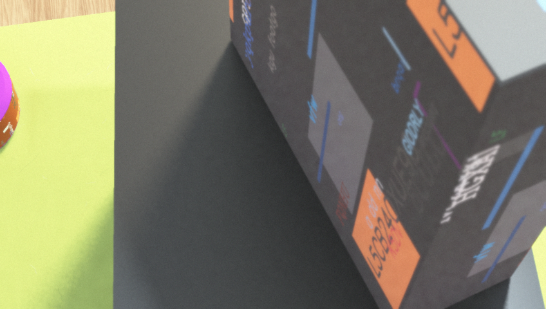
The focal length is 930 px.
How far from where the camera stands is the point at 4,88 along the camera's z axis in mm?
657

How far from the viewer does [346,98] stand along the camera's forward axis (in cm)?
33.1

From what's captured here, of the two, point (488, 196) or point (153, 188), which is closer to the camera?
point (488, 196)

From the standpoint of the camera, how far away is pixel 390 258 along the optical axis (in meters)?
0.36

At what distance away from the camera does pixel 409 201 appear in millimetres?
312

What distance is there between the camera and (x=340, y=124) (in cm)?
35.0

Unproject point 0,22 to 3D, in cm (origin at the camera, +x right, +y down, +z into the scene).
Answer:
(-51.0, -24.7, 175.1)

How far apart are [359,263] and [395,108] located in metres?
0.12

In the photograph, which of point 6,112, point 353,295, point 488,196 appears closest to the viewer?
point 488,196

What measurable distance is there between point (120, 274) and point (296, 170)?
9.2 cm

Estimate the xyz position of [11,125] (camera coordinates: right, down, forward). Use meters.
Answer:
(-0.187, -0.021, 0.668)

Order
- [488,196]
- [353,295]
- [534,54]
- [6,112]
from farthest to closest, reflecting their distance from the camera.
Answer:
[6,112] > [353,295] > [488,196] > [534,54]

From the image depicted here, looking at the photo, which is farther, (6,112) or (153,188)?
(6,112)

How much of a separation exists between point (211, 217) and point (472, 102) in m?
0.20

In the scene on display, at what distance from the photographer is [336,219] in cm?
40.7

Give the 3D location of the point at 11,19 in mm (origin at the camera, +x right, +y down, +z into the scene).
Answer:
(-491, -254, 1755)

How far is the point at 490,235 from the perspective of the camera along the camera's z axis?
1.089 ft

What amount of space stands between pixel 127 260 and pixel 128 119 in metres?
0.07

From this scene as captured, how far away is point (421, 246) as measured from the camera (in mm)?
318

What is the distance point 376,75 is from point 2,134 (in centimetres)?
42.9

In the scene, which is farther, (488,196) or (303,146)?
(303,146)

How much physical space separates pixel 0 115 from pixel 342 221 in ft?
1.11

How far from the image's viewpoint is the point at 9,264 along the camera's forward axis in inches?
24.87
